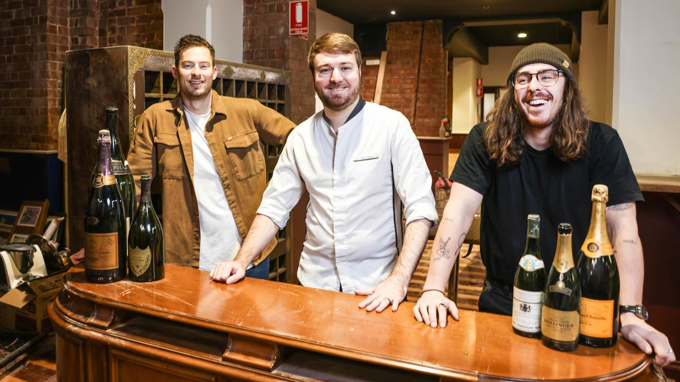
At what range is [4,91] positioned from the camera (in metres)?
5.27

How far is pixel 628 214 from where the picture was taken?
4.79 feet

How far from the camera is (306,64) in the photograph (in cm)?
456

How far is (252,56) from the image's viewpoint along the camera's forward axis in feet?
14.7

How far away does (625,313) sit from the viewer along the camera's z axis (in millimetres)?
1307

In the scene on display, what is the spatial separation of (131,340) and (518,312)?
101 cm

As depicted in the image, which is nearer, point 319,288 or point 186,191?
point 319,288

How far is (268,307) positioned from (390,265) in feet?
2.10

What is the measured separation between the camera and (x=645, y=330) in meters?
1.23

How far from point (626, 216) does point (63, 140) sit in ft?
12.2

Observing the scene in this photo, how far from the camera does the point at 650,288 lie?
3.11 meters

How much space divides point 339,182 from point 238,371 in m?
0.84

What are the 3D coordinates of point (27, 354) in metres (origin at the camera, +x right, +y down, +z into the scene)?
(-1.87, 0.98, 3.24)

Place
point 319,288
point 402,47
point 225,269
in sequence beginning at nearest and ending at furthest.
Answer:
1. point 225,269
2. point 319,288
3. point 402,47

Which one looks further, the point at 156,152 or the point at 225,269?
the point at 156,152

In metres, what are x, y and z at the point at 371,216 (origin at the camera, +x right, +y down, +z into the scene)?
(0.11, 0.09, 1.95)

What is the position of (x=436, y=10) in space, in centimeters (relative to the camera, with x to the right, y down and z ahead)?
(157, -294, 882)

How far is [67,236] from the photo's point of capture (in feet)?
15.4

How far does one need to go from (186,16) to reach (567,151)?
3624 mm

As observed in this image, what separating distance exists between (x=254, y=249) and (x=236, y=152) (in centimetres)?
83

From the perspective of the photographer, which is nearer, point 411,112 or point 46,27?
point 46,27

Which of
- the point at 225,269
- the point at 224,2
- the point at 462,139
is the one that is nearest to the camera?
the point at 225,269

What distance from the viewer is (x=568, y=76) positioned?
157 cm
